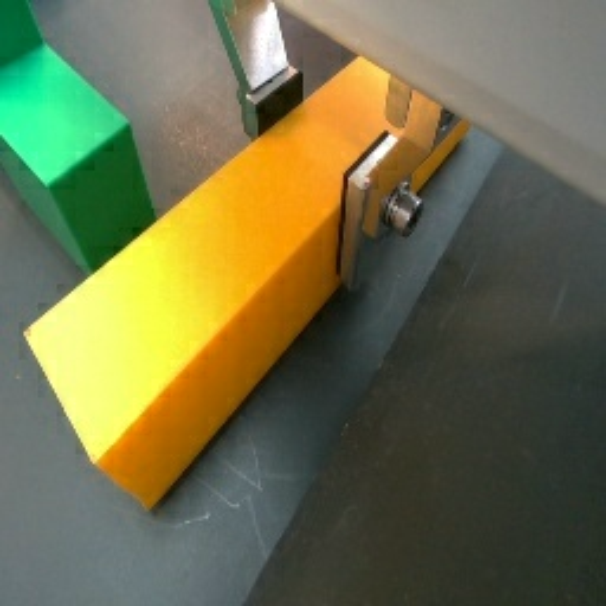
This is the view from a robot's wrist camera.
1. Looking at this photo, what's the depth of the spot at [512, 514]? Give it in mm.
71
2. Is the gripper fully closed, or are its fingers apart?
The gripper's fingers are apart, with one on either side of the yellow-orange block.
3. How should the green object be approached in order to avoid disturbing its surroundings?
It should be approached with care, as it lies very close to the yellow-orange block and could be knocked against it.
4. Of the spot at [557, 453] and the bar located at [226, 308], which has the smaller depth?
spot at [557, 453]
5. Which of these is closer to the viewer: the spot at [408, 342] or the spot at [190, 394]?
spot at [190, 394]
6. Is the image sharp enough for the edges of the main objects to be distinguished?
Yes, the image is somewhat soft and low in resolution, but the edges of the main objects remain clearly distinguishable.
